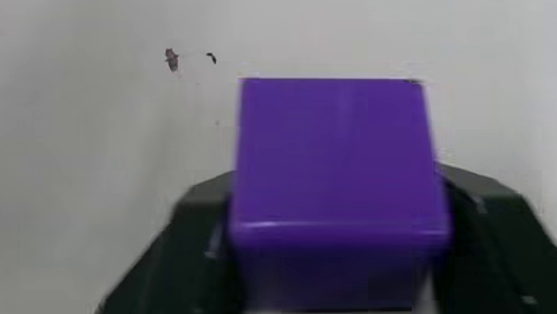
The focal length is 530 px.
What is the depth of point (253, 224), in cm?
7.1
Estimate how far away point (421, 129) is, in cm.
7.9
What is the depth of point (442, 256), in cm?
7.4
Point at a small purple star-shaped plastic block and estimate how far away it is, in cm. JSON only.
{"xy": [340, 216], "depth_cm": 7.1}
